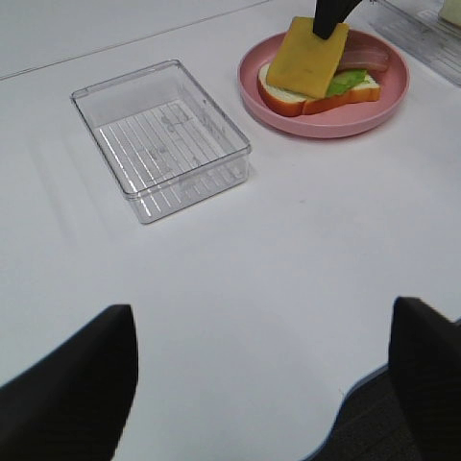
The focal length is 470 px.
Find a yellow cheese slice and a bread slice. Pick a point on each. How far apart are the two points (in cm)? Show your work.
Yellow cheese slice: pixel (304, 64), depth ≈ 56.1 cm
Bread slice: pixel (287, 103), depth ≈ 55.7 cm
Offset across the image ≈ 5.0 cm
Depth offset = 56.1 - 55.7 = 0.4 cm
Total distance = √(offset across the image² + depth offset²) = √(5.0² + 0.4²) = 5.0 cm
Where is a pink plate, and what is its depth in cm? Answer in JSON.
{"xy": [351, 119], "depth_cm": 56.3}
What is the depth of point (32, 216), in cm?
48.0
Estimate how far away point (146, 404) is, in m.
0.354
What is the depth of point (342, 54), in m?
0.556
